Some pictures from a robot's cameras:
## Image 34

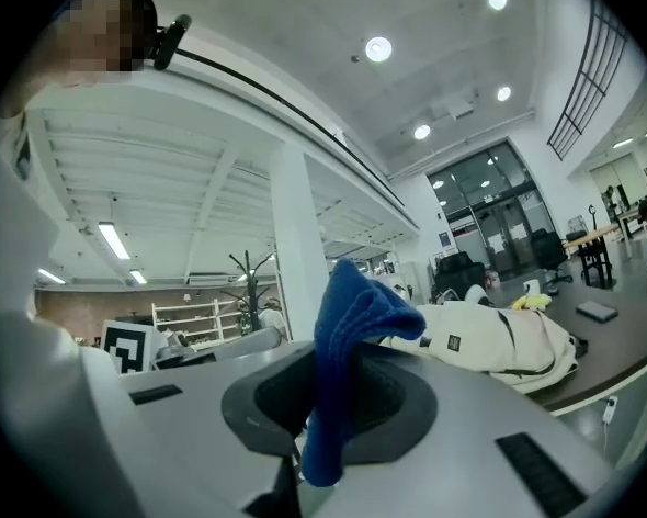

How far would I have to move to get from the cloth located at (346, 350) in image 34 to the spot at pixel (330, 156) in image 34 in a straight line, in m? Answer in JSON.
{"estimate_m": 2.17}
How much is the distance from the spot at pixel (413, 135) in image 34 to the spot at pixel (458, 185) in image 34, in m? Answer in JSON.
{"estimate_m": 2.31}
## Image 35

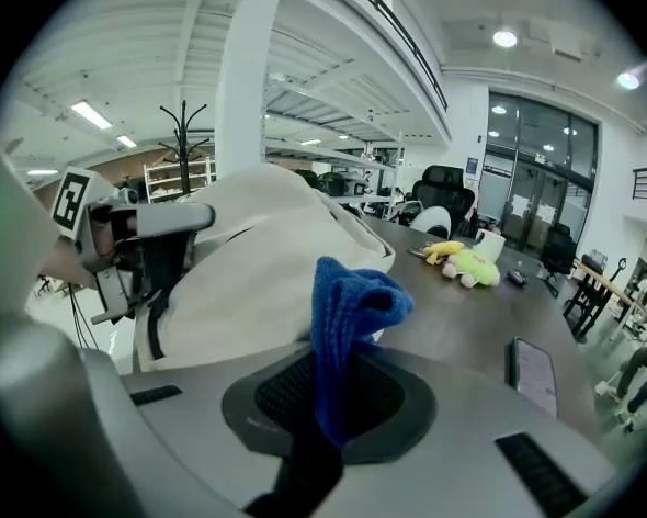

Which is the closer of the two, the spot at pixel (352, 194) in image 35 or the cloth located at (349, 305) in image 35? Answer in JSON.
{"estimate": "cloth located at (349, 305) in image 35"}
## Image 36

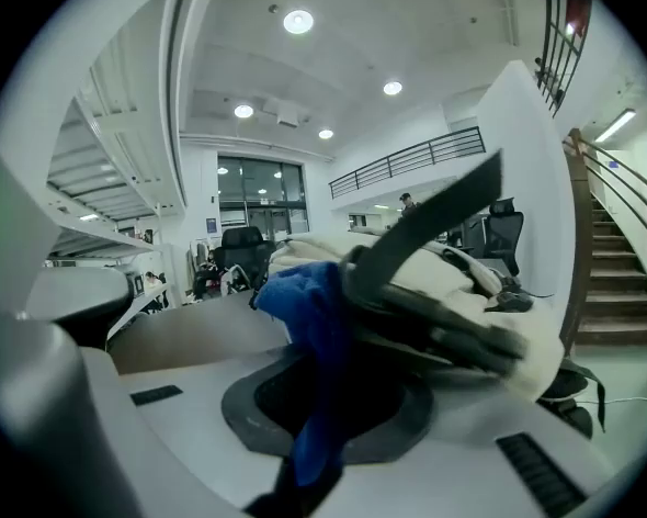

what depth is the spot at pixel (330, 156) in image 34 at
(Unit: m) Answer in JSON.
{"estimate_m": 1.82}
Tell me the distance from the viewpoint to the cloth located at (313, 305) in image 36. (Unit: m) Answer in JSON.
{"estimate_m": 0.09}
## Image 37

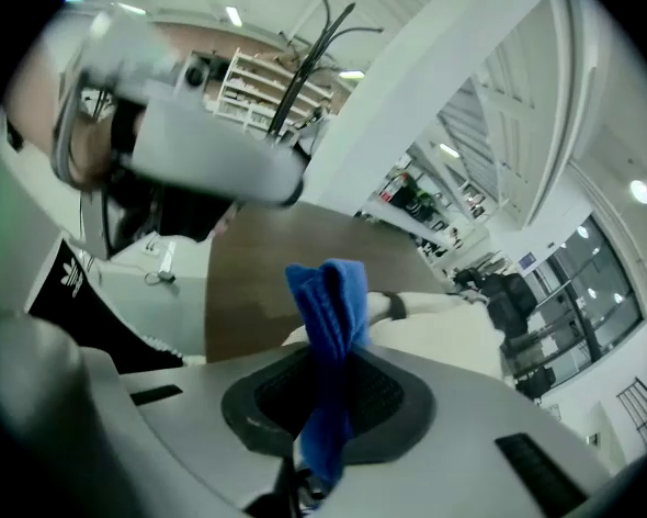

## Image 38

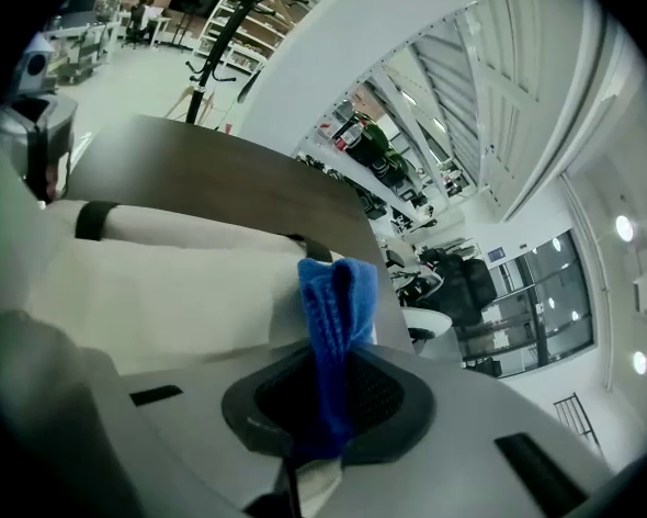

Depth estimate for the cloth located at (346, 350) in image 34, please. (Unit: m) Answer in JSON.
{"estimate_m": 0.08}
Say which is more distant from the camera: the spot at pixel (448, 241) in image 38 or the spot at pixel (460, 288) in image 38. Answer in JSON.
{"estimate": "spot at pixel (448, 241) in image 38"}
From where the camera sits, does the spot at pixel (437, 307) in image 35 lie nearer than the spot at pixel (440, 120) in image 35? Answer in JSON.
{"estimate": true}
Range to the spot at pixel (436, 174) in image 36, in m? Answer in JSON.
{"estimate_m": 3.78}
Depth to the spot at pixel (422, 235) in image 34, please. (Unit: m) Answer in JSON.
{"estimate_m": 5.06}
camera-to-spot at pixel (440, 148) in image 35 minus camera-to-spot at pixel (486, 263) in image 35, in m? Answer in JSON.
{"estimate_m": 3.33}
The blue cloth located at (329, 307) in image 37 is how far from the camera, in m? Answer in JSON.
{"estimate_m": 0.09}
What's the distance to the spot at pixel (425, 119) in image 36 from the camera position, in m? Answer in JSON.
{"estimate_m": 3.64}
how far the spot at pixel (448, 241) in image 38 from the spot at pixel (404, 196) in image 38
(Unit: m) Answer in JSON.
{"estimate_m": 3.96}
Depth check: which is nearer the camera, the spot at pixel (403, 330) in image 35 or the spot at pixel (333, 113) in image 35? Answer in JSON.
{"estimate": "spot at pixel (403, 330) in image 35"}
